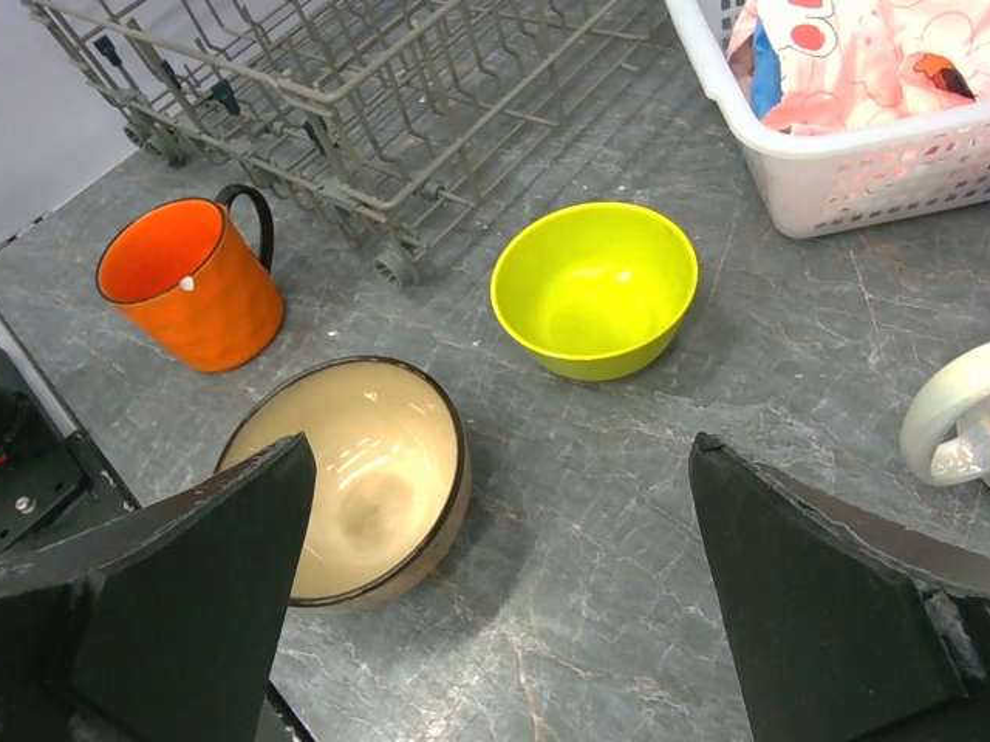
> If the gripper moved sideways into the orange mug, which side of the gripper, right or left, would lead into the contact, as the camera sees it?
Left.
> If horizontal pixel positions are counted from the image's right edge, is the orange mug's value smaller or larger than the gripper's?
Larger.
